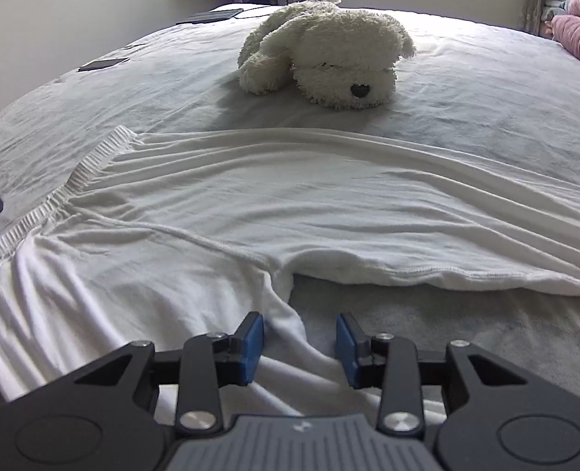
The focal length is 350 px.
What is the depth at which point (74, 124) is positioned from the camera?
0.441m

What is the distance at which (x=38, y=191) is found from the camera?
29.5cm

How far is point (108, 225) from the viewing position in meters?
0.234

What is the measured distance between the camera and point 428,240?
0.644 feet

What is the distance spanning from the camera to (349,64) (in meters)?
0.332

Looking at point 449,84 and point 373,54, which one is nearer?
point 373,54

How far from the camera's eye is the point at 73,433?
4.6cm

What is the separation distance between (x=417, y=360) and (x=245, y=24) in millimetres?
1156

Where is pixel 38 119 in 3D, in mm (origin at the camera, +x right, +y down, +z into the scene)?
(-497, -228, 521)

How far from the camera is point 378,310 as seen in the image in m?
0.169

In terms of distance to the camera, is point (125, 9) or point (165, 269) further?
point (125, 9)

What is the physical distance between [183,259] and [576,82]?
78.8 cm

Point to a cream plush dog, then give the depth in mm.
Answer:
(324, 53), 330 mm

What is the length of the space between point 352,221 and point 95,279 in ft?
0.549

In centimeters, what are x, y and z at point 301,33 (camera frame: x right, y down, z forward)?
(1.1, -22.0, 33.3)

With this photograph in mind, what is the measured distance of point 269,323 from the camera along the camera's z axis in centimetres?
15.8

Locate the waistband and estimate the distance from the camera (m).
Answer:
(78, 179), 0.277 m

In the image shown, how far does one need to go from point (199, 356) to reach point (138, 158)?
0.876 feet

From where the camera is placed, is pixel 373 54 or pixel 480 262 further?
pixel 373 54
